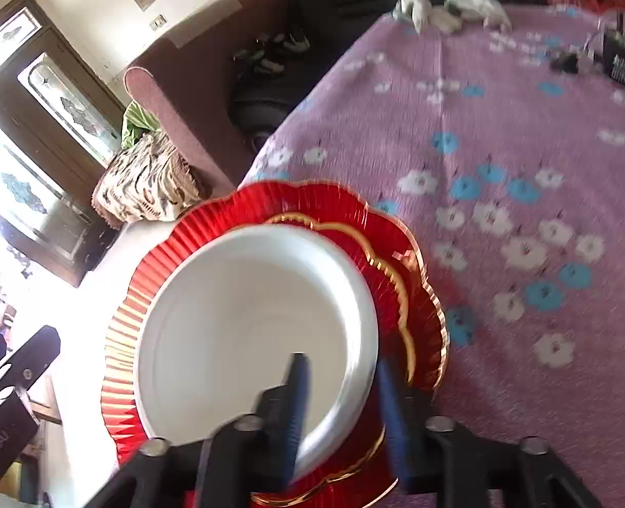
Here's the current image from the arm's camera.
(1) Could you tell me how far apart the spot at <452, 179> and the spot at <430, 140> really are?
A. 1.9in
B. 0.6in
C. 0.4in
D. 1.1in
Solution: A. 1.9in
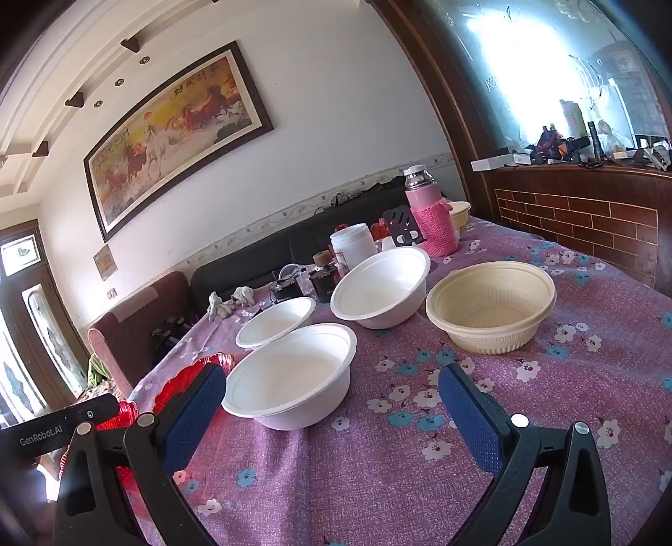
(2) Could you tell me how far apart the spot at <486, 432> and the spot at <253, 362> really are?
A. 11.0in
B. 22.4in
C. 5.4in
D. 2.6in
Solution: A. 11.0in
